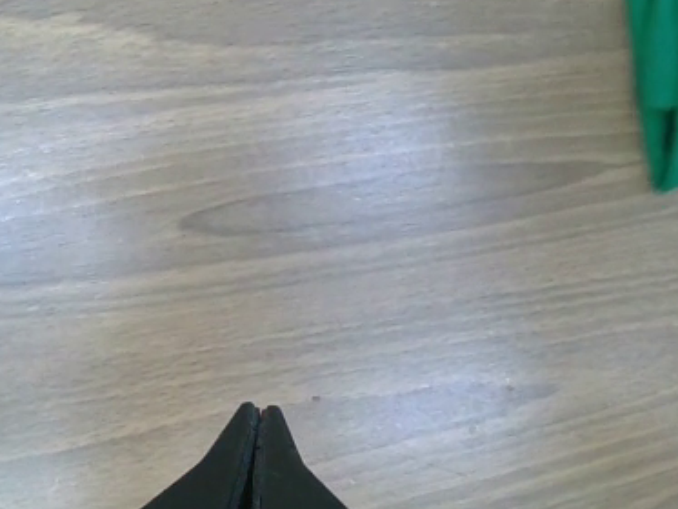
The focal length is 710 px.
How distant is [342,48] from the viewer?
0.244 m

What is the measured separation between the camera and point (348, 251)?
0.249 m

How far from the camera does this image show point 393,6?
24.8cm

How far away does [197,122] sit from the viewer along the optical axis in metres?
0.234

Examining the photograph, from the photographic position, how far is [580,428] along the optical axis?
277 millimetres

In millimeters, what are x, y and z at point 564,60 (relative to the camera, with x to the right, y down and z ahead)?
(79, -67, 264)

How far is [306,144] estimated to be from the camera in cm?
24.4

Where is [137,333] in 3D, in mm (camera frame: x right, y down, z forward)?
(-68, 26, 233)

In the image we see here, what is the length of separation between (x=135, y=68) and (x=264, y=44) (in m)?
0.042

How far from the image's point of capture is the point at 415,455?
26.1cm

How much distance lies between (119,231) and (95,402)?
0.058 meters

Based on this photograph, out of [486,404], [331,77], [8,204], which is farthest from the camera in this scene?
[486,404]

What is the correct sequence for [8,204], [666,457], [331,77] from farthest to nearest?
[666,457] > [331,77] > [8,204]

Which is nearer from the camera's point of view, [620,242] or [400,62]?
[400,62]

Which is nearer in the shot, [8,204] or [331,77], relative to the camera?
[8,204]

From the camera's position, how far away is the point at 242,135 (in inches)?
9.37

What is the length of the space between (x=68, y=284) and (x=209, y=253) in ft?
0.155

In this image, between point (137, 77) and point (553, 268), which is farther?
point (553, 268)

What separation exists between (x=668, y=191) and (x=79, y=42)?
0.215 metres

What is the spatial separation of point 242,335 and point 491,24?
13.7 centimetres

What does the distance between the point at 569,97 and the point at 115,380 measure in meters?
0.188

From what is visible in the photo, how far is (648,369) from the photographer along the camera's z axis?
28.2cm

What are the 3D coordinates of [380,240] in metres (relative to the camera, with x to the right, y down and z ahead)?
(0.014, -0.004, 0.252)
